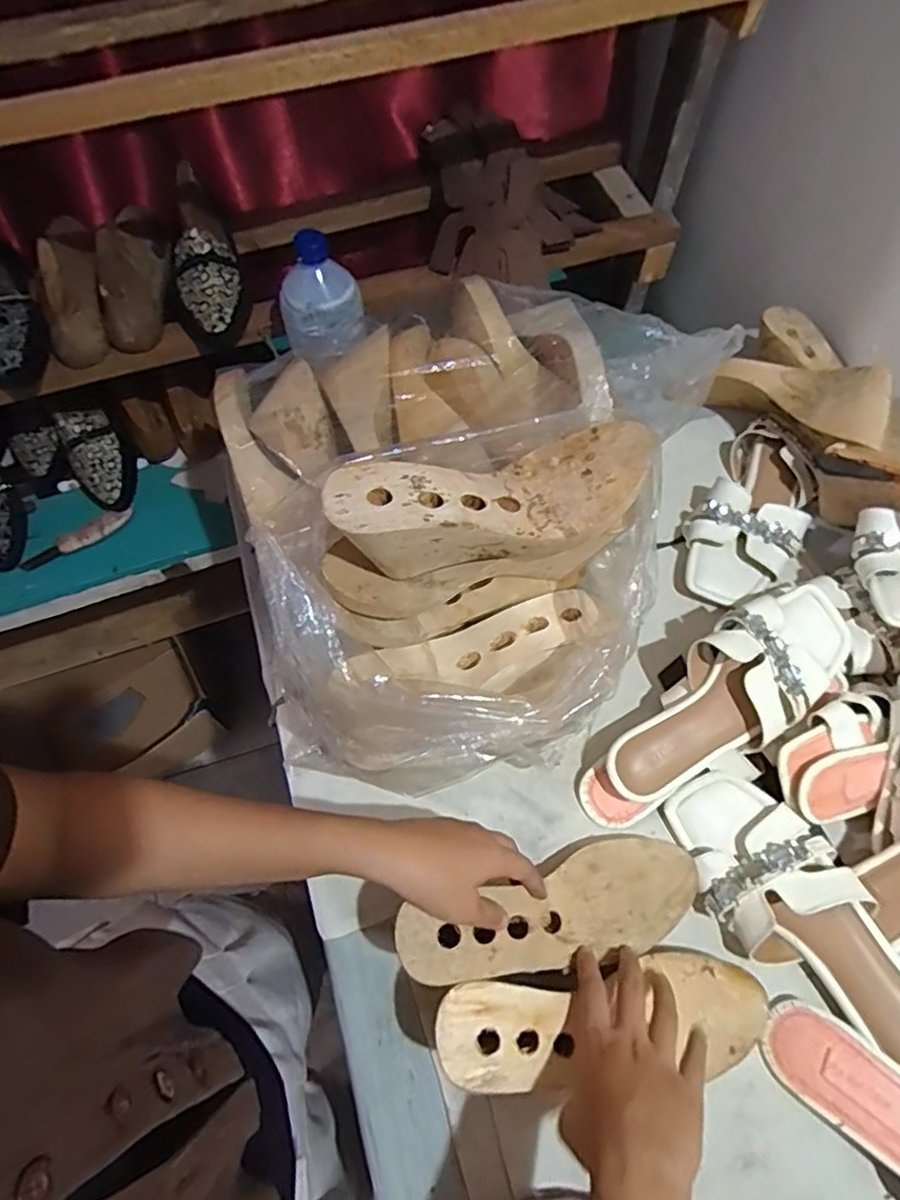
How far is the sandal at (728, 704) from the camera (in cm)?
52.9
